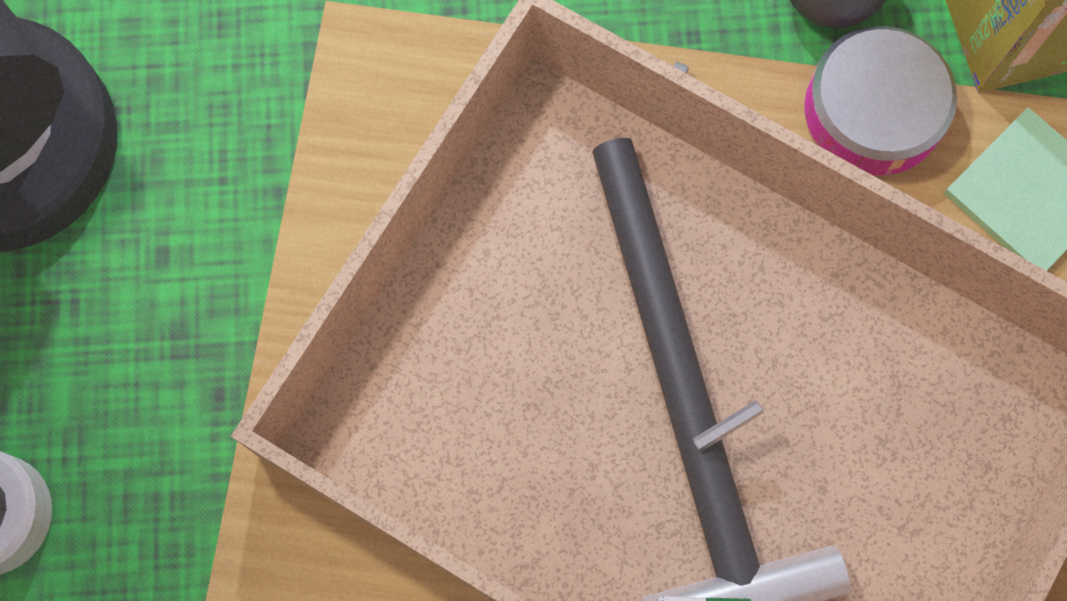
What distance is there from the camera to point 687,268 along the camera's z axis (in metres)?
0.830

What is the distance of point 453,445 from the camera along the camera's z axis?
80.4 centimetres

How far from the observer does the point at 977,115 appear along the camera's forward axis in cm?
85.6

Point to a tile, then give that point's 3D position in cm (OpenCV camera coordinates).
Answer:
(1020, 190), at (29.0, -6.6, 83.6)

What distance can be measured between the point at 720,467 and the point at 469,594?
15.7 cm

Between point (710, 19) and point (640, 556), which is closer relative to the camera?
point (640, 556)

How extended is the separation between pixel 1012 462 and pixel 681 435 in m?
0.191

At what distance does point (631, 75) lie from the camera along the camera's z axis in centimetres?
80.6

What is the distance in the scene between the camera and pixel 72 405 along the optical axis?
814 mm

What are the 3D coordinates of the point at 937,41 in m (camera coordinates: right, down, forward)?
(0.250, -0.160, 0.869)

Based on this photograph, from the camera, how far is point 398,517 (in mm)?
794

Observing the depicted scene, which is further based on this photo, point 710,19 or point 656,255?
point 710,19

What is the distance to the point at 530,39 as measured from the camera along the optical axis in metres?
0.834

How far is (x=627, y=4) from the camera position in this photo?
2.877 ft

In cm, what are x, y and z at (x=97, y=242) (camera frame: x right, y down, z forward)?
(-26.0, -3.4, 83.9)

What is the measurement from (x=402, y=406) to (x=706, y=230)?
0.682 feet

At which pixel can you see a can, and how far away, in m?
(880, 99), 0.822 m

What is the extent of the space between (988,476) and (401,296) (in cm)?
35.3
